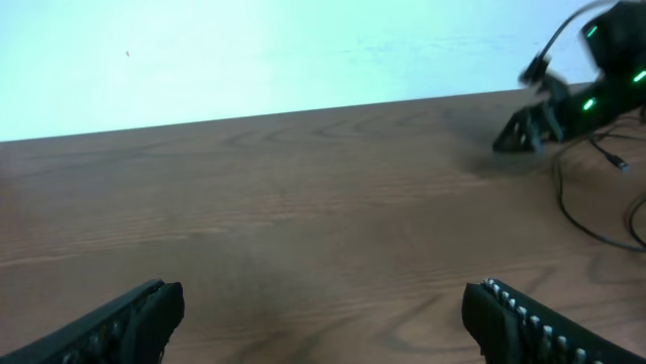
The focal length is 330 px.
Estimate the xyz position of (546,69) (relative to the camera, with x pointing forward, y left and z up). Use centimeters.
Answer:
(48.9, -33.3, 17.0)

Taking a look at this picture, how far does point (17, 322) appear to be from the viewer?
41.6 cm

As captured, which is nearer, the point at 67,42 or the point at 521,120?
the point at 521,120

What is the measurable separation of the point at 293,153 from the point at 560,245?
50.8 cm

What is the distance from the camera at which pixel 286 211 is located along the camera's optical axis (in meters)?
0.569

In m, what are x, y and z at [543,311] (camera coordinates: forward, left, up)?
(0.073, -0.049, -0.029)

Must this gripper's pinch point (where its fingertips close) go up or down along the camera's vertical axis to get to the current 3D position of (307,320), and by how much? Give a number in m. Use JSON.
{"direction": "down", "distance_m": 0.146}

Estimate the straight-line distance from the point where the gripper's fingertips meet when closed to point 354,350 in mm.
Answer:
353

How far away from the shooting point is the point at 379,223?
21.83 inches

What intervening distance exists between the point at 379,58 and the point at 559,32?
0.476 meters

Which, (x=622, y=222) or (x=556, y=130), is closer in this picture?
(x=556, y=130)

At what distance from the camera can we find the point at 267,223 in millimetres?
548

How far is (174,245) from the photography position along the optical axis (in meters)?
0.512

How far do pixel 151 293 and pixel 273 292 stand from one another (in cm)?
38.8

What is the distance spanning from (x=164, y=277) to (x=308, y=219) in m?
0.234

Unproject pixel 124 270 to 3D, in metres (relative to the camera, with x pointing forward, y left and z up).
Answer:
(0.476, 0.294, -0.129)

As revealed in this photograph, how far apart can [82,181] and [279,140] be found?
0.387 m

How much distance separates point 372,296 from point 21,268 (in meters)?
0.511

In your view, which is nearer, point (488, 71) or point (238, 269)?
point (238, 269)

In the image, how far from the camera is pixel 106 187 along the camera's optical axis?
604 mm

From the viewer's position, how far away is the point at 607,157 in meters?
0.711

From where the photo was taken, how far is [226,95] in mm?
755

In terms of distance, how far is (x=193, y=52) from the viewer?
67.9 centimetres

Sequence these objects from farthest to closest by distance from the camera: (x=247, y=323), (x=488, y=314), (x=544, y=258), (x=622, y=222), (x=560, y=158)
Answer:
(x=560, y=158) → (x=622, y=222) → (x=544, y=258) → (x=247, y=323) → (x=488, y=314)

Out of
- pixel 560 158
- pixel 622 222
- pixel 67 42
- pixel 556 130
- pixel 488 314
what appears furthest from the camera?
pixel 560 158

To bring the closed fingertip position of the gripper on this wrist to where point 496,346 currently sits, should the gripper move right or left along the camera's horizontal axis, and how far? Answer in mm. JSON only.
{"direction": "right", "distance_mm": 47}

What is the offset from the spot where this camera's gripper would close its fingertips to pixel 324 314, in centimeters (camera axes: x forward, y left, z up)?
(33.9, 0.0, -14.2)
